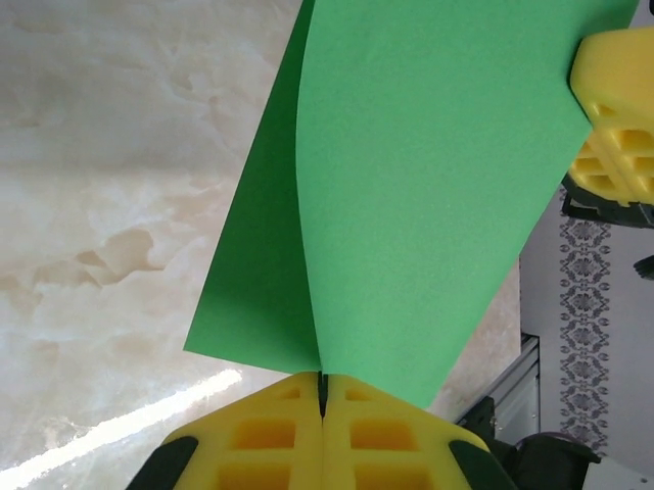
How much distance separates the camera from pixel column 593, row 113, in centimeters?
It's 12.0 centimeters away.
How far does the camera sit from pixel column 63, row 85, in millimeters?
Maybe 198 millimeters.
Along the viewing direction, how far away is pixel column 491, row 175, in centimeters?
I'd estimate 11.3 centimeters.
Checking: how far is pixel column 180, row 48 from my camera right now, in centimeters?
23.8 centimeters.
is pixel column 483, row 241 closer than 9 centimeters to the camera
No.
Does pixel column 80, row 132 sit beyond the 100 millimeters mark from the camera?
Yes.
